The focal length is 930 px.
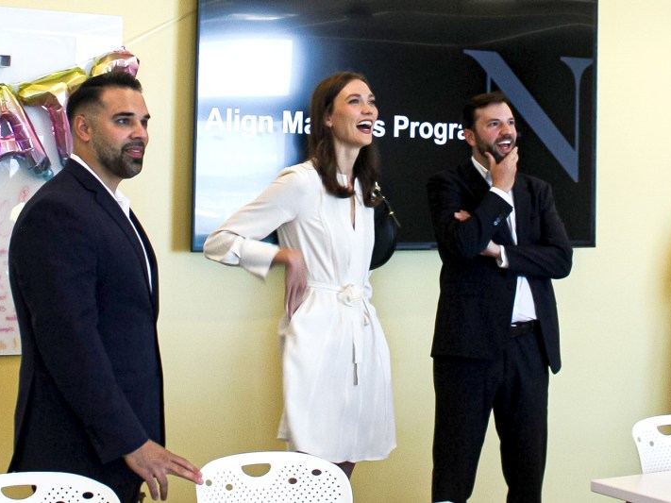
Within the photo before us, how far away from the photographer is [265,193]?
281cm

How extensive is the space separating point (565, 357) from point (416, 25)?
172cm

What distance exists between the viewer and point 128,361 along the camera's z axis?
2.25m

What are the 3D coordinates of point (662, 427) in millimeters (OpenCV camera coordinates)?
(1663, 894, 4749)

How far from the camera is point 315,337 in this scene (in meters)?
2.77

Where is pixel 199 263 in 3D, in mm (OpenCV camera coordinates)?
(-548, 49, 3746)

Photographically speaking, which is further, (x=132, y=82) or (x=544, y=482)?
(x=544, y=482)

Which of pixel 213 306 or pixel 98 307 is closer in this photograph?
pixel 98 307

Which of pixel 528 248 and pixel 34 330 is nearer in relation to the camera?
pixel 34 330

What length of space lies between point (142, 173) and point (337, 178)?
42.4 inches

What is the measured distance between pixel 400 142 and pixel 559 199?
0.85 meters

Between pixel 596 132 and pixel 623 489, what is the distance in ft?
8.35

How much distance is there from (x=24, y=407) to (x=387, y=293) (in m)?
2.15

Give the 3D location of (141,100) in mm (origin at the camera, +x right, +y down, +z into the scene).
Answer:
(-518, -402, 2473)

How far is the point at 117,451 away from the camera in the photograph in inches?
84.1

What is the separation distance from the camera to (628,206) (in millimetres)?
4588

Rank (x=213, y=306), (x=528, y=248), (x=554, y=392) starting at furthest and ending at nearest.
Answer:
(x=554, y=392)
(x=213, y=306)
(x=528, y=248)

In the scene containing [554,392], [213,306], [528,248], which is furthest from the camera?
[554,392]

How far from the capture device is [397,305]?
412cm

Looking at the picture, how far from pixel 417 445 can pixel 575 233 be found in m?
1.23

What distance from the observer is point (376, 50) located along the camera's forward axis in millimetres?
3956

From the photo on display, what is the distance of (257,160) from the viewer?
3.73 metres

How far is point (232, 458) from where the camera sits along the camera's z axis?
226 centimetres
